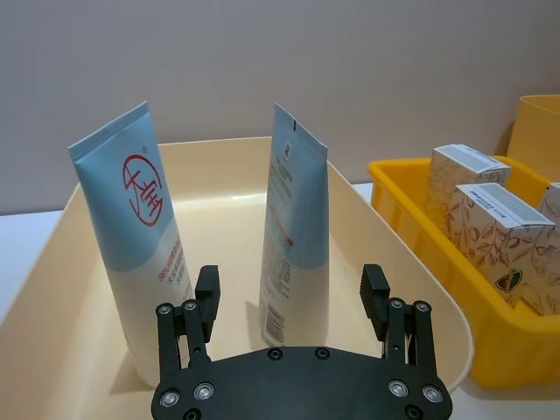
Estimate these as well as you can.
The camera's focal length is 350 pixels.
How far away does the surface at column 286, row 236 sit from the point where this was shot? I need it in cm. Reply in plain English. It's roughly 17.5 cm from the lens.
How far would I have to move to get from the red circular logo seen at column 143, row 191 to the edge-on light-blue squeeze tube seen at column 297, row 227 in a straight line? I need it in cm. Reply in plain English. Approximately 8.2 cm.
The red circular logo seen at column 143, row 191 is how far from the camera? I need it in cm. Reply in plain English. It's 17.9 cm away.
